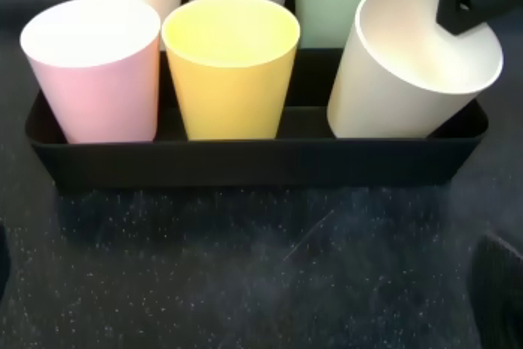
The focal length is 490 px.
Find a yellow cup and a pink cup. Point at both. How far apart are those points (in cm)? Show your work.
Yellow cup: pixel (231, 33), depth ≈ 29.8 cm
Pink cup: pixel (89, 39), depth ≈ 28.9 cm
Offset in the image plane ≈ 8.5 cm
Depth offset = 29.8 − 28.9 = 0.9 cm
Distance = √(offset in the image plane² + depth offset²) = √(8.5² + 0.9²) = 8.5 cm
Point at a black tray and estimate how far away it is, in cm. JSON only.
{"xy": [304, 159], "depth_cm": 27.5}
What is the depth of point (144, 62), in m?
0.258
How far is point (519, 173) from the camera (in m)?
0.303
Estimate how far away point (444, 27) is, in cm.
26.1
